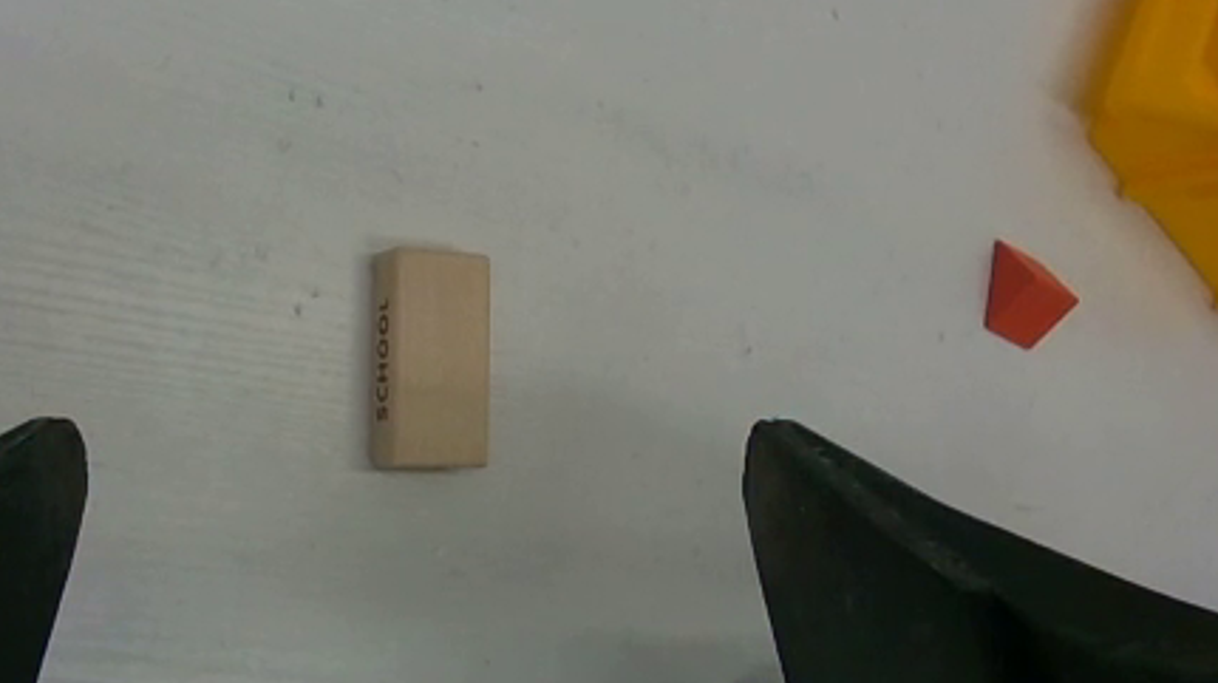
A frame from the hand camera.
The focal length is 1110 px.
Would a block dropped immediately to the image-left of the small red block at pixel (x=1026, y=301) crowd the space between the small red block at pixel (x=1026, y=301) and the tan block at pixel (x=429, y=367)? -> Yes
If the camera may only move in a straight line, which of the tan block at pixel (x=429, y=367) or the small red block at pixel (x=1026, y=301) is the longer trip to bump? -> The small red block
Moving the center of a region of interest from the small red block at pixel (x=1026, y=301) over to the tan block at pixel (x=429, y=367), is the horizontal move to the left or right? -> Left
